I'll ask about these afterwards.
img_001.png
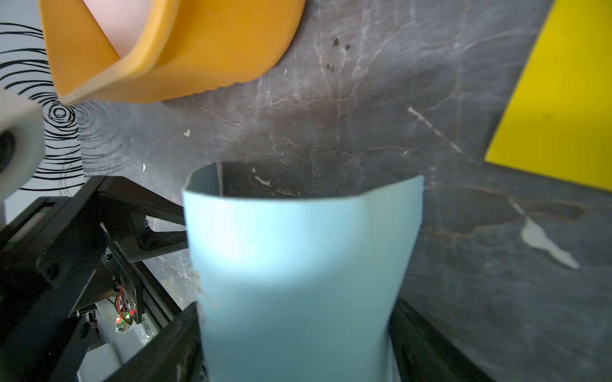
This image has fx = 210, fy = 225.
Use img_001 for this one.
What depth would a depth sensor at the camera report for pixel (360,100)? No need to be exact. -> 9 cm
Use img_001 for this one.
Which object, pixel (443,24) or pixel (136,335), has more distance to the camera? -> pixel (136,335)
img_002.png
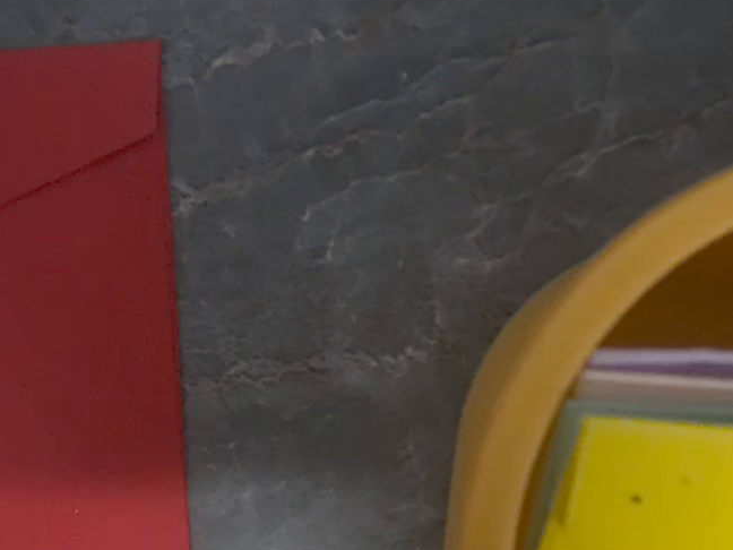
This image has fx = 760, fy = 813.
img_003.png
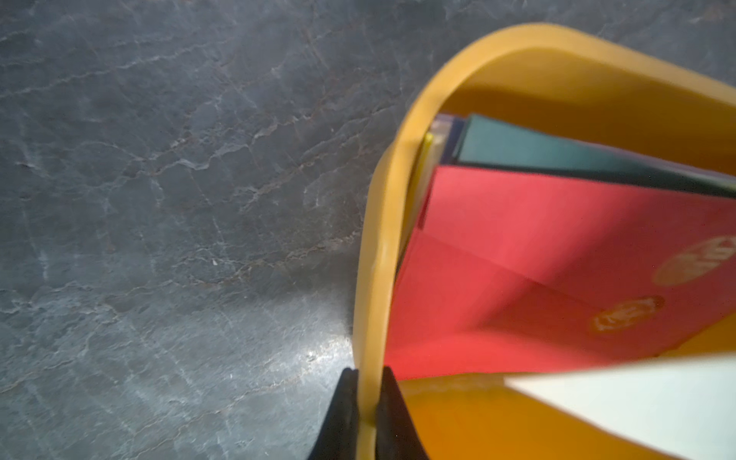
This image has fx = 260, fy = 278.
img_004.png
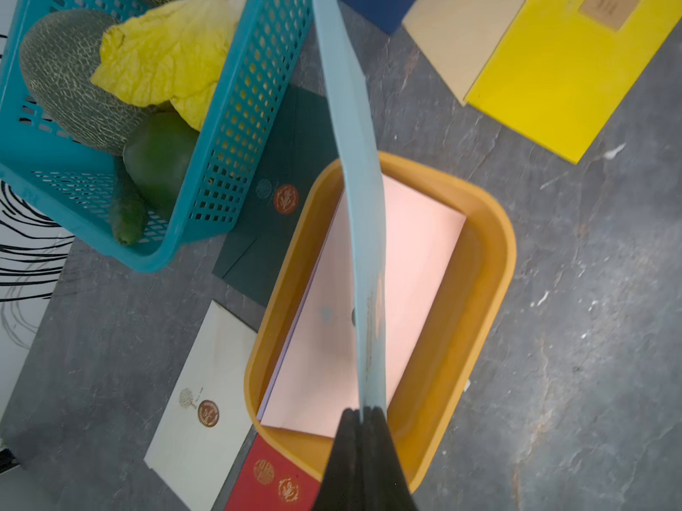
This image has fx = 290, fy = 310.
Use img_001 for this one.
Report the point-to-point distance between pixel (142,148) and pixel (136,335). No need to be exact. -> 31 cm
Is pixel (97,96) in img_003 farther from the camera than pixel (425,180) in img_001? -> yep
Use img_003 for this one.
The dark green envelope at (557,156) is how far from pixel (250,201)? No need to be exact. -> 12 cm
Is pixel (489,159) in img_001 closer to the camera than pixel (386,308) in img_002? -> yep
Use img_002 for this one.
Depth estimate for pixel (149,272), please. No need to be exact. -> 15 cm
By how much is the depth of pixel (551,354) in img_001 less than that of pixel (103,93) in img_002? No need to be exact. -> 8 cm
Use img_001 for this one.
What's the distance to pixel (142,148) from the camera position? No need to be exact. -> 25 cm
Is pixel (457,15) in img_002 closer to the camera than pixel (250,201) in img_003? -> nope
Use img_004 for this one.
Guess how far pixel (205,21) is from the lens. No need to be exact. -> 24 cm
